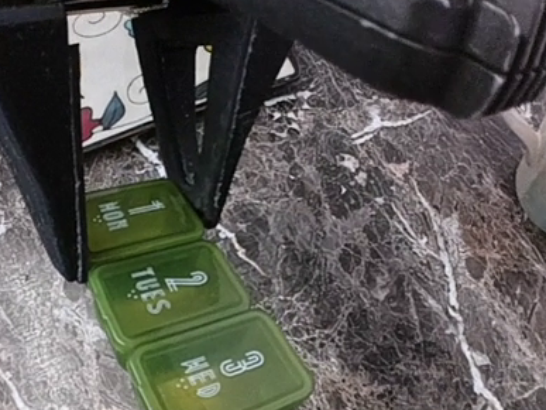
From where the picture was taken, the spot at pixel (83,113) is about 341 mm away.
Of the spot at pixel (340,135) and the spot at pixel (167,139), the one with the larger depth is the spot at pixel (340,135).
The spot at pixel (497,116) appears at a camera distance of 349 mm.
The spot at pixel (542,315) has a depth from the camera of 278 mm.
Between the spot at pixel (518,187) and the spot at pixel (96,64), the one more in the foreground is the spot at pixel (518,187).
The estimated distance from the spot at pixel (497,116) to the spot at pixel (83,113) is 319 mm.
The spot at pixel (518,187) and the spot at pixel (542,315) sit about 91 mm from each other.
